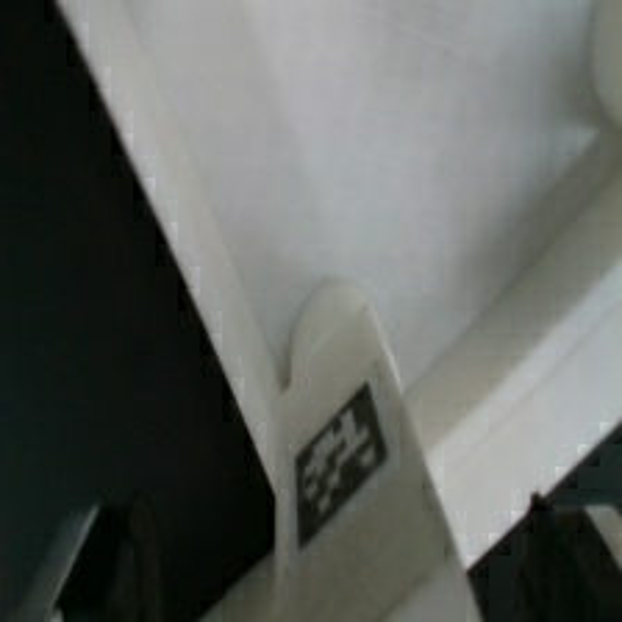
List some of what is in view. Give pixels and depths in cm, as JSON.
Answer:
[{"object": "tagged leg", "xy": [354, 459], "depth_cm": 9.0}]

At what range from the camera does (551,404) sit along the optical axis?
0.436ft

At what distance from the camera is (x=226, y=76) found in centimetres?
13.7

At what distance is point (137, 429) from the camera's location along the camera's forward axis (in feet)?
0.51

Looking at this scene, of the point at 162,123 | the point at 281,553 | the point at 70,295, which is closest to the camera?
the point at 281,553

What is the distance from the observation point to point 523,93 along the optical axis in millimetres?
144

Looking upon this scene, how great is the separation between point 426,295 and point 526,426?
39 mm

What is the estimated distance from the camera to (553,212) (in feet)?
0.50

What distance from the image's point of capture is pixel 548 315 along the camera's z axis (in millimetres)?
134

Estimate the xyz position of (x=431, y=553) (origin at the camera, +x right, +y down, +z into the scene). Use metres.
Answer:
(0.017, 0.021, 0.065)

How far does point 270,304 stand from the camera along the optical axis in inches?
5.90

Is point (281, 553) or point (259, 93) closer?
point (281, 553)

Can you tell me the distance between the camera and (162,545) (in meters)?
0.16

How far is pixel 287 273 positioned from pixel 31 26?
0.289 feet

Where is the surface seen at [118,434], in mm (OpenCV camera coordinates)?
(-70, 26, 155)

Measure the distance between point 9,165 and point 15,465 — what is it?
0.06 meters

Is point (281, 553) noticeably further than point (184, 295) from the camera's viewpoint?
No

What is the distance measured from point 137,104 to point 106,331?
5.5 centimetres
